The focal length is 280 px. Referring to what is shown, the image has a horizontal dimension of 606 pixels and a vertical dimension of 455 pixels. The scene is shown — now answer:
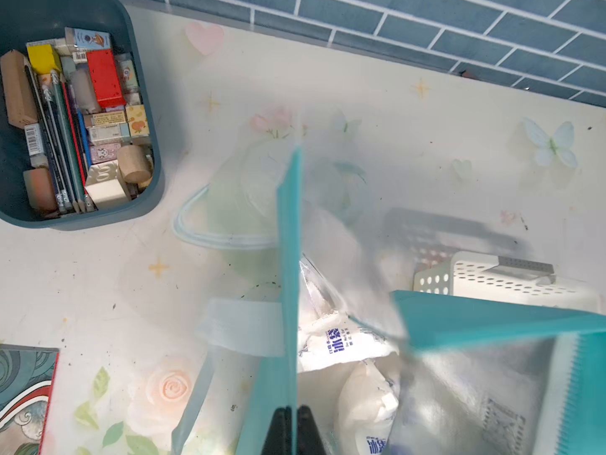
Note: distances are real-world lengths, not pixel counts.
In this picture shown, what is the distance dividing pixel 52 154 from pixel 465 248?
1.779ft

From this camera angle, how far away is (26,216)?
0.281 meters

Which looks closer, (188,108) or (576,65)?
(188,108)

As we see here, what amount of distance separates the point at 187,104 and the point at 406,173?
1.058ft

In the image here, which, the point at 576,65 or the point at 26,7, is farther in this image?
the point at 576,65

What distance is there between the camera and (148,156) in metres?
0.336

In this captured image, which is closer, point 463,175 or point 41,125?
point 41,125

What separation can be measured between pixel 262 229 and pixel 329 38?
0.312 meters

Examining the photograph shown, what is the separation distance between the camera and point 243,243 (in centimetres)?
35.7

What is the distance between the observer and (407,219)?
1.372ft

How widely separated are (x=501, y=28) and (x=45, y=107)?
0.608m

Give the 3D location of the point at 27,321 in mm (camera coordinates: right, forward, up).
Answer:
(-300, 288, -96)

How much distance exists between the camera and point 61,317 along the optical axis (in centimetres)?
29.6

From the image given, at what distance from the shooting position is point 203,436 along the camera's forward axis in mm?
300

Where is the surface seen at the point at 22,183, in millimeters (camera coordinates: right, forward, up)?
(-307, 301, 45)

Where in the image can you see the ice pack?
(339,344)

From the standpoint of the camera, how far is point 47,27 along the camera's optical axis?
33.5 centimetres

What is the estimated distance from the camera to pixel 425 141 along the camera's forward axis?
45.7 cm
